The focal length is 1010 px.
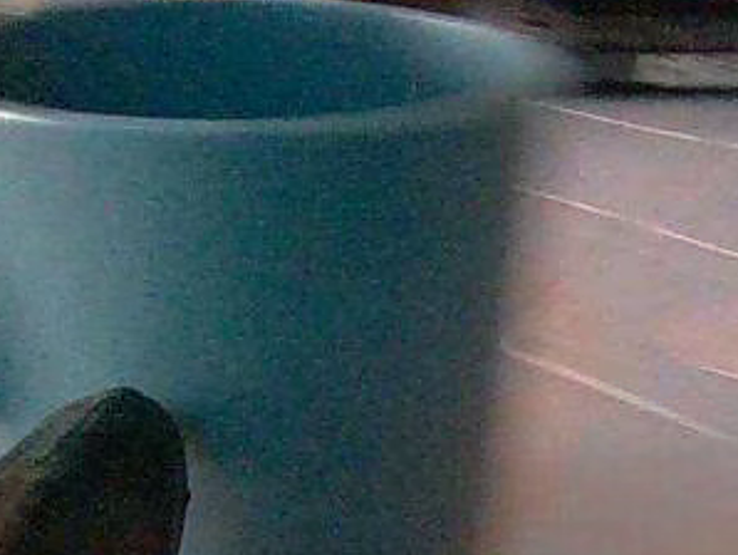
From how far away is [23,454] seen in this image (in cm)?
8.1

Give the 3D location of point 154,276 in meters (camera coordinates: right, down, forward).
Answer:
(-0.023, 0.000, 0.109)

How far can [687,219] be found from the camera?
1.124 ft

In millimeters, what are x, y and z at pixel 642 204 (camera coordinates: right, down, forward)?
(97, -25, 355)

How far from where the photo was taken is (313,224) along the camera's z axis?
0.357ft

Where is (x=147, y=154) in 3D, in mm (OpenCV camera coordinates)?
(-22, -12, 104)

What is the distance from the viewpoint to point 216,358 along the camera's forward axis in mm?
112

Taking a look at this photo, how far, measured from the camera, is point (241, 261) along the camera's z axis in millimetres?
108

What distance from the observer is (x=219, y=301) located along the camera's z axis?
110mm

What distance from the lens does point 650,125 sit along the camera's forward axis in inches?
17.35

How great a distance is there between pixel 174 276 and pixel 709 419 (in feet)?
0.506

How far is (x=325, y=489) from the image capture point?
0.407 ft

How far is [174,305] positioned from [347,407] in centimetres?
2.4

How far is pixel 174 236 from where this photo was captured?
4.22 inches

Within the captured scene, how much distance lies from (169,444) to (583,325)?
7.39 inches
